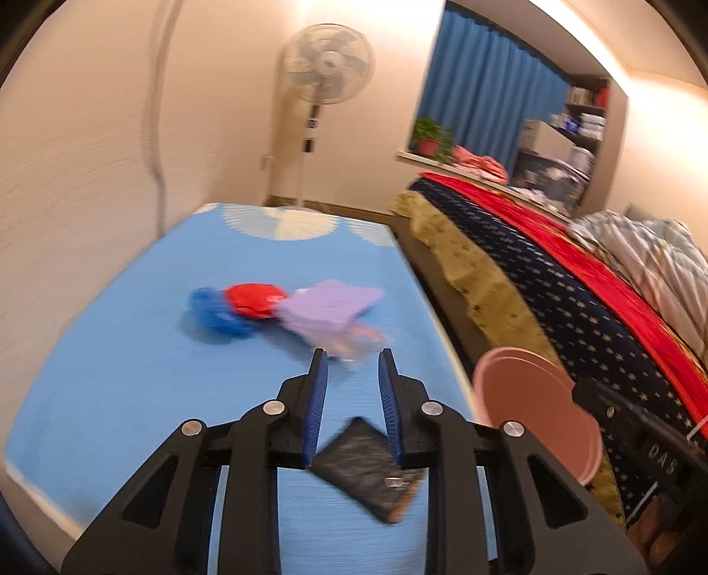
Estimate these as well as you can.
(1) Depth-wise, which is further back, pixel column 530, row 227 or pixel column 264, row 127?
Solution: pixel column 264, row 127
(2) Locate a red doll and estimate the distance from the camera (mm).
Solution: no red doll in this image
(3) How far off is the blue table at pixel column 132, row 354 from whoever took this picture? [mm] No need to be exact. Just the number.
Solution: 207
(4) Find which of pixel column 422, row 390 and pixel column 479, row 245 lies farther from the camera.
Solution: pixel column 479, row 245
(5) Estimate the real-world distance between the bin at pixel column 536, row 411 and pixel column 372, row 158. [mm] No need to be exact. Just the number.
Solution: 1533
